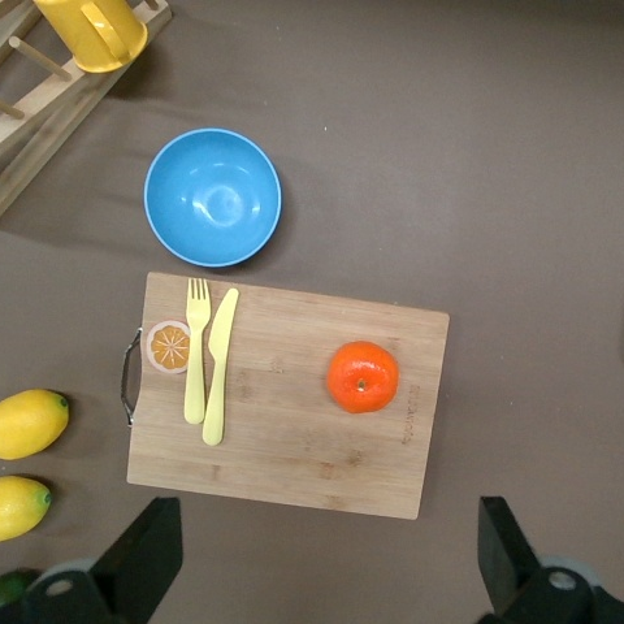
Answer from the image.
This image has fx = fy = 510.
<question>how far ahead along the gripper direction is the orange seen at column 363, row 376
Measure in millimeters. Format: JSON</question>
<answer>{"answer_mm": 334}</answer>
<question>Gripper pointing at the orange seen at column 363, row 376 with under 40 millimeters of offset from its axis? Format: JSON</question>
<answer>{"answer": true}</answer>
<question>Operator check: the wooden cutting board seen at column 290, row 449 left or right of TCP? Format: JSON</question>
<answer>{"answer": "left"}</answer>
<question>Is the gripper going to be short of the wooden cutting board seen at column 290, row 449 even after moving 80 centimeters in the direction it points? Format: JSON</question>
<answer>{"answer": false}</answer>
